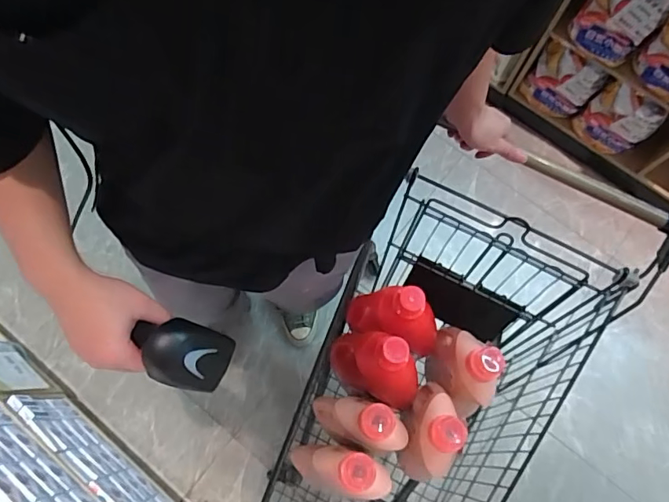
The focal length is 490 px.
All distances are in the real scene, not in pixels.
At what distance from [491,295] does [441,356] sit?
0.600ft

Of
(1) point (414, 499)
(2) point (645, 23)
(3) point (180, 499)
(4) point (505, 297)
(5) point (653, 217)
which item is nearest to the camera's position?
(5) point (653, 217)

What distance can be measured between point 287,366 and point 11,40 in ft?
4.72

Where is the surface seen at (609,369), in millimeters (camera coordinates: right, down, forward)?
(932, 400, 1670)

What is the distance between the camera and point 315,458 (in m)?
0.87

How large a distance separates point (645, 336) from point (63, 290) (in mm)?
1822

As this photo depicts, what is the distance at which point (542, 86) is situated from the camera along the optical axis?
5.669ft

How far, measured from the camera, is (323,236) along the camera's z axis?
539 millimetres

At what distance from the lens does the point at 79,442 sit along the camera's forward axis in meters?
1.27

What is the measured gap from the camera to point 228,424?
1583mm

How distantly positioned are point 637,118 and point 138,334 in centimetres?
165.0

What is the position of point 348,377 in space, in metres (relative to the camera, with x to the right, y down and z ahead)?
(0.028, 0.262, 1.019)

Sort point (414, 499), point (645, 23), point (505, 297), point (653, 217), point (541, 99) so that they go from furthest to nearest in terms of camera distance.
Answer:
point (541, 99) → point (645, 23) → point (414, 499) → point (505, 297) → point (653, 217)

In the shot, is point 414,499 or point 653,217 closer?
point 653,217

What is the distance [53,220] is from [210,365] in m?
0.22

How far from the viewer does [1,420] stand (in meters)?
1.08

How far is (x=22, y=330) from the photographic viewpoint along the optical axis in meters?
1.66

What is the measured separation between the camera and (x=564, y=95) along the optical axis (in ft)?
5.59

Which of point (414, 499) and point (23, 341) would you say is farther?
point (23, 341)

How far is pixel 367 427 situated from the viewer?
846 millimetres

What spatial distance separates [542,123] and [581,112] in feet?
0.51

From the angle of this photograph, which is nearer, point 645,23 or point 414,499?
point 414,499

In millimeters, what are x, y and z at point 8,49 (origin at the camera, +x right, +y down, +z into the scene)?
(-181, -112, 273)
